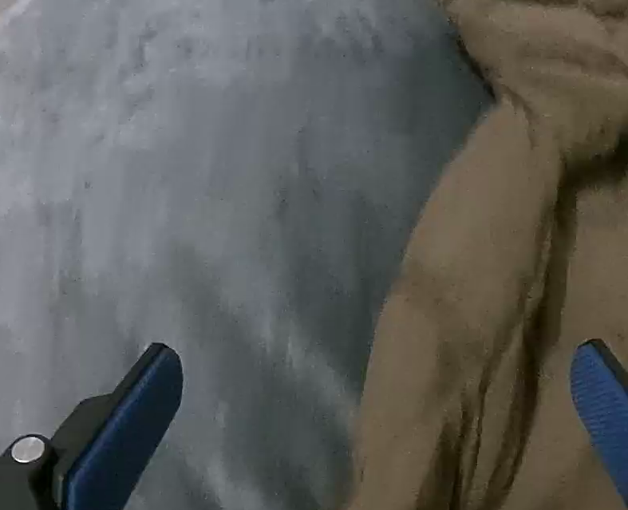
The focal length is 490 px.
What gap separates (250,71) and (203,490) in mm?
247

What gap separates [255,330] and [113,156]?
0.467 ft

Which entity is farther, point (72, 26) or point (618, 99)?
point (72, 26)

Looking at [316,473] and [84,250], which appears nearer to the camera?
[316,473]

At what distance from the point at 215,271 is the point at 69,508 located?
0.165 meters

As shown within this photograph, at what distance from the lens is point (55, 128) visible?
28.9 cm

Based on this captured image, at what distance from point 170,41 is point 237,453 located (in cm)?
28.7

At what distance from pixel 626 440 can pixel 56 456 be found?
0.350ft

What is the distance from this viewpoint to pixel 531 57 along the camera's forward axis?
0.216m

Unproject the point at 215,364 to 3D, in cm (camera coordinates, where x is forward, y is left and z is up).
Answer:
(20.5, 4.3, -4.7)

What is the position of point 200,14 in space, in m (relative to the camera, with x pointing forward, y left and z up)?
(0.345, 0.093, 0.186)

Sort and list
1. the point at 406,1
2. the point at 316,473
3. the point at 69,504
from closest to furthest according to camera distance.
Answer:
the point at 69,504 → the point at 316,473 → the point at 406,1

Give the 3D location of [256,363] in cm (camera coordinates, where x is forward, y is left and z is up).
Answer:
(20.4, 2.5, -4.6)

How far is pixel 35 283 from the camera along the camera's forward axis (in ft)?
0.756

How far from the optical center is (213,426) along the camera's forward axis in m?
0.192

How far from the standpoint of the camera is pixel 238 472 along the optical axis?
0.597 feet

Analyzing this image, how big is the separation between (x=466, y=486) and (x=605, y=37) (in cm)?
23.1

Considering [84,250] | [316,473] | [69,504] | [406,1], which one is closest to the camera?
[69,504]

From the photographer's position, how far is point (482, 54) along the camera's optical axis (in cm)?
23.4

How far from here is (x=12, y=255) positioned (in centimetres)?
24.2

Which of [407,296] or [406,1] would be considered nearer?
[407,296]

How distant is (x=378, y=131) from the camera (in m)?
0.268

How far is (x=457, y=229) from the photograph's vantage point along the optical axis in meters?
0.190
